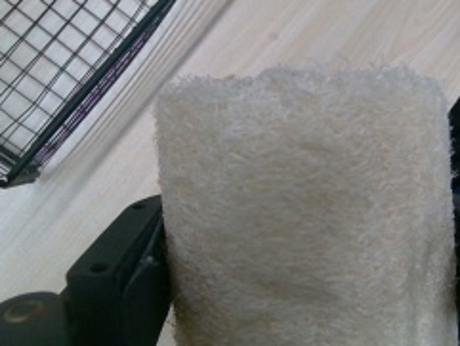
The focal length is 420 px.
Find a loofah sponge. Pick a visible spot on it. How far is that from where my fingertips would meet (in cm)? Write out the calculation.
Where the fingertips would meet: at (304, 222), depth ≈ 11.4 cm
Loofah sponge: at (306, 173), depth ≈ 7.0 cm
Ahead = object depth - fingertip depth = 7.0 - 11.4 = -4.4 cm
Right of the fingertips ≈ -0.3 cm
Down from the fingertips ≈ -1.1 cm
Distance = sqrt(ahead^2 + right^2 + down^2) = sqrt((-4.4)^2 + (-0.3)^2 + (-1.1)^2) = 4.5 cm
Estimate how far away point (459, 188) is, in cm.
41.1
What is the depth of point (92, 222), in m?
0.26
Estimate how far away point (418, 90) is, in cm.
7.2
